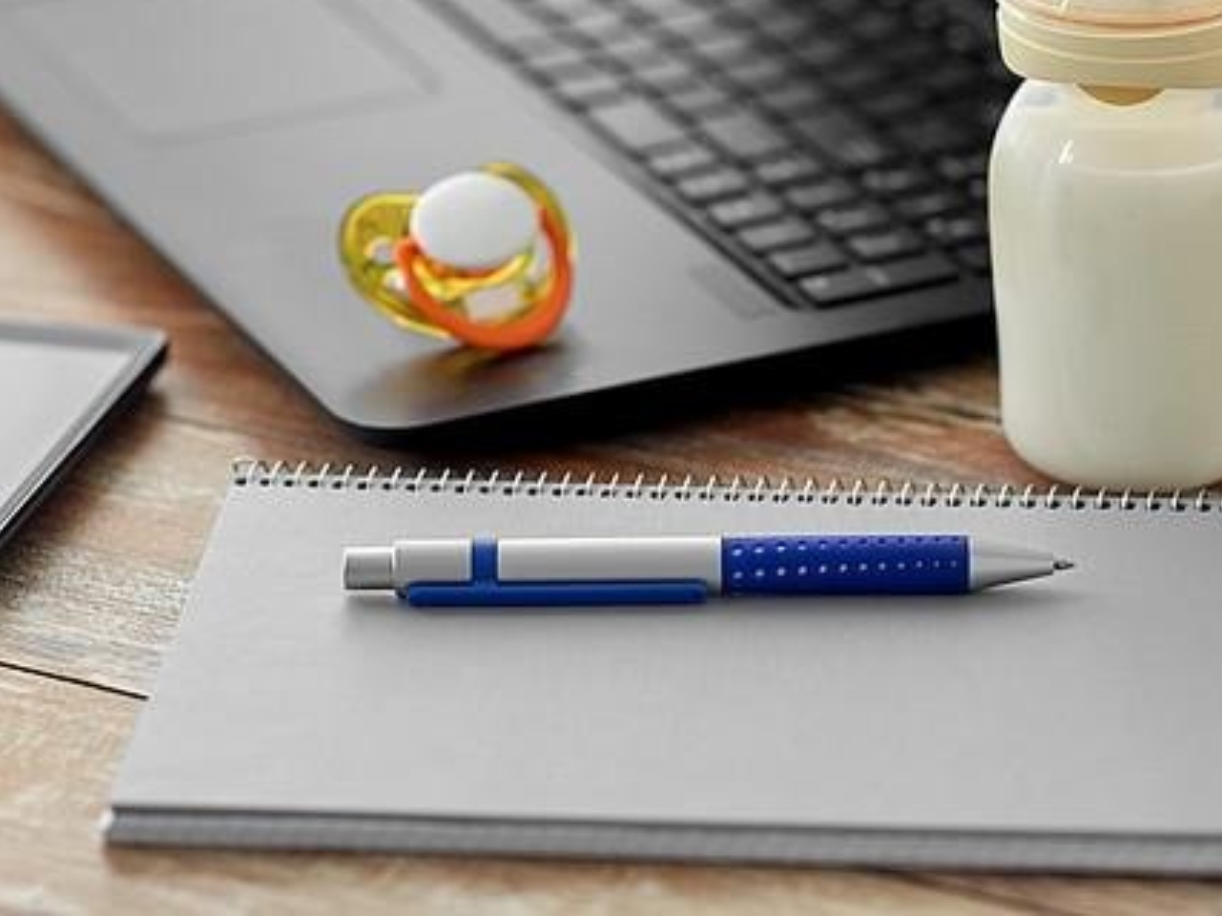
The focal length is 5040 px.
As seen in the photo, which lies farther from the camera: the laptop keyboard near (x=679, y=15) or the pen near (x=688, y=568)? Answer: The laptop keyboard.
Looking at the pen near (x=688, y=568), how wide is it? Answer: Approximately 12 mm.
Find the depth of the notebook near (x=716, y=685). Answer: Approximately 964 mm.
